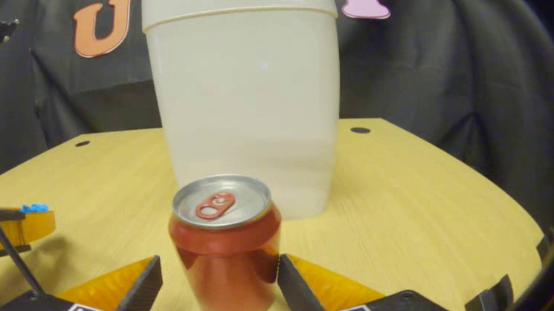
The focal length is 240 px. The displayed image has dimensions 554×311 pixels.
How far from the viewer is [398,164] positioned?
0.408 meters

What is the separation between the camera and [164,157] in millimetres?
457

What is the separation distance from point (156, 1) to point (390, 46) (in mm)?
726

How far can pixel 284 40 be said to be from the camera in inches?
7.60

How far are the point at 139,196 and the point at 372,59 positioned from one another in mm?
758

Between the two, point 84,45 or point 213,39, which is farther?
point 84,45

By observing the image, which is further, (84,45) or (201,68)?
(84,45)

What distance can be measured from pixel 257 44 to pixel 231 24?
32 millimetres

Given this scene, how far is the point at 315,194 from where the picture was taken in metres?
0.266

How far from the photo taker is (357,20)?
60.7cm

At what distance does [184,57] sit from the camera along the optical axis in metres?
0.191

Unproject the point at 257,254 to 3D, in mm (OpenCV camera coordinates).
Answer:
(-8, 58, 114)

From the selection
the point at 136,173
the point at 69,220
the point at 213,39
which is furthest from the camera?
the point at 136,173

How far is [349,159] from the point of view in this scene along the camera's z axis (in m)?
0.441

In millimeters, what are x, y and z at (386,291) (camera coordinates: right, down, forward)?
(104, 129, 157)

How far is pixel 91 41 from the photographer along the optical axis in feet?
1.954

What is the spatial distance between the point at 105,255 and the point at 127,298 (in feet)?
0.521

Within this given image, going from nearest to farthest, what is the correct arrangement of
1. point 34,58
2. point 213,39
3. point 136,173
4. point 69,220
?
point 213,39
point 69,220
point 136,173
point 34,58

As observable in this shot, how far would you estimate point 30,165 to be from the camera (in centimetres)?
41.0

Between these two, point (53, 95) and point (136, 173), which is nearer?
point (136, 173)

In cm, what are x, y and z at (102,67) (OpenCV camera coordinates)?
(-62.2, -38.3, 63.9)

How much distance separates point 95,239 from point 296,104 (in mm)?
284

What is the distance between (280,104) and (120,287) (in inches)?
8.14
